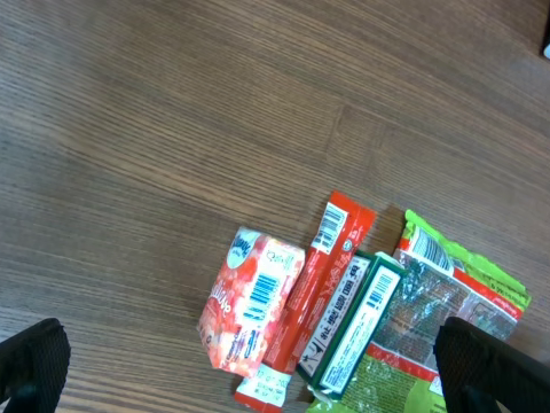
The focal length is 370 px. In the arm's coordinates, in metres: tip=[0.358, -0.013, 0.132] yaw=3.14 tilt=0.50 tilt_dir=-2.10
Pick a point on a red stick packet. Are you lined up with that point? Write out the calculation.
Red stick packet: at (348, 218)
Where the gripper would land: (191, 253)
Error right in the picture ≈ 0.105 m
Error up in the picture ≈ 0.022 m
Picture right, in the arm's axes = (cos(yaw), sin(yaw)) = (cos(3.14), sin(3.14)) = (-1.000, 0.002)
Picture up, in the arm's axes = (-sin(yaw), cos(yaw)) = (-0.002, -1.000)
Move = error right × picture right + error up × picture up = 0.105 × (-1.000, 0.002) + 0.022 × (-0.002, -1.000) = (-0.105, -0.022) m
Target = tip + move = (0.358, -0.013) + (-0.105, -0.022) = (0.253, -0.035) m
Length of the move = √((-0.105)² + (-0.022)²) = 0.107 m
Lined up (within 0.02 m)? 0.107 ≥ 0.02, so no
